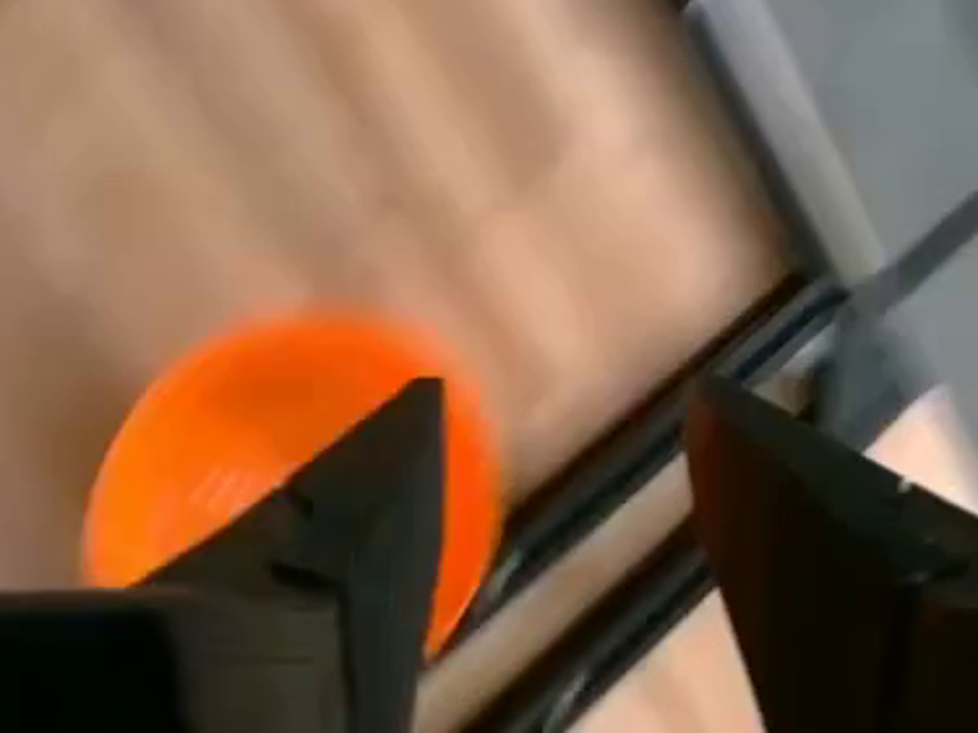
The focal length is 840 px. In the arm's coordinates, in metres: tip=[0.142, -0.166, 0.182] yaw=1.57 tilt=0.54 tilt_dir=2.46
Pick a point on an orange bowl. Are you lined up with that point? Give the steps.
Orange bowl: pixel (275, 389)
Spot straight below the gripper: (335, 345)
Gap right in the picture ≈ -0.019 m
Gap up in the picture ≈ -0.015 m
Picture right, in the arm's axes = (cos(yaw), sin(yaw)) = (cos(1.57), sin(1.57)) = (0.001, 1.000)
Picture up, in the arm's axes = (-sin(yaw), cos(yaw)) = (-1.000, 0.001)
Move = gap right × picture right + gap up × picture up = -0.019 × (0.001, 1.000) + (-0.015) × (-1.000, 0.001) = (0.015, -0.019) m
New position = tip + move = (0.142, -0.166) + (0.015, -0.019) = (0.157, -0.185) m
Length of the move = √(0.015² + (-0.019)²) = 0.024 m
Lined up (within 0.02 m)? 0.024 ≥ 0.02, so no
